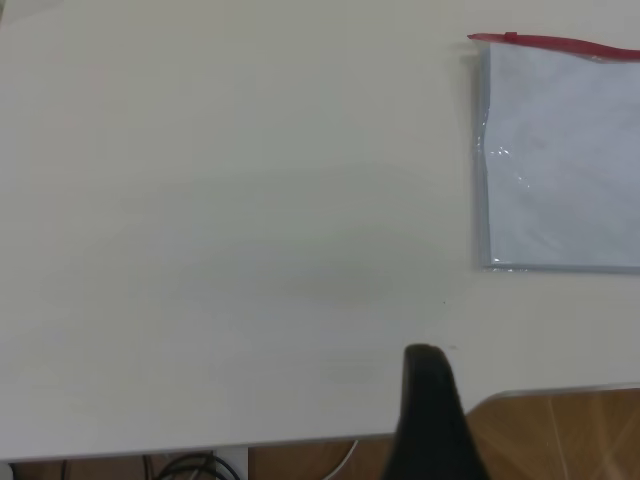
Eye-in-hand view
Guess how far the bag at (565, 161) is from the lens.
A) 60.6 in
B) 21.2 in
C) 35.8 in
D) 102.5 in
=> B) 21.2 in
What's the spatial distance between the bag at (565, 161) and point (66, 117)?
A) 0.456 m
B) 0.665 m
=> A) 0.456 m
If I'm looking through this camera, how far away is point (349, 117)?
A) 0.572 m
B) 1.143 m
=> A) 0.572 m
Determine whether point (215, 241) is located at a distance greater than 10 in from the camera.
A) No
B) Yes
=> B) Yes
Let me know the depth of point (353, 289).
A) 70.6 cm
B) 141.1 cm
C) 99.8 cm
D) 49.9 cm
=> D) 49.9 cm
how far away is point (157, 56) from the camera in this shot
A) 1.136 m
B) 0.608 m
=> B) 0.608 m
